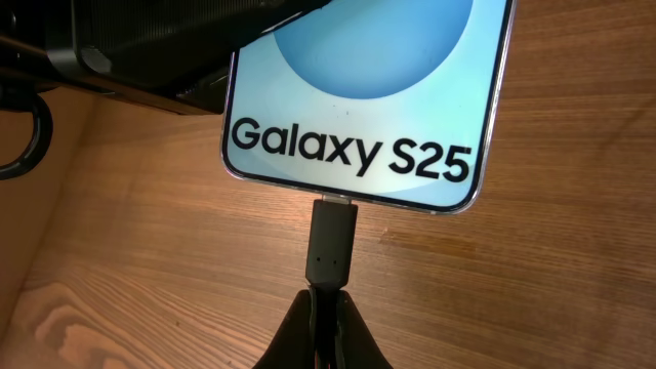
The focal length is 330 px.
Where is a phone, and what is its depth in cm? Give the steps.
Position in the image: (363, 96)
Opposite edges: (232, 63), (495, 110)
Span in the image = √((495 - 232)² + (110 - 63)²) = 267 px
Actual span ≈ 7.1 cm
Depth = focal length · actual span / span in the image = 330 · 7.1 / 267 = 8.8 cm
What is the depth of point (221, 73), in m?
0.11
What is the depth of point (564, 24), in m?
0.32
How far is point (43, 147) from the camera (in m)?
0.12
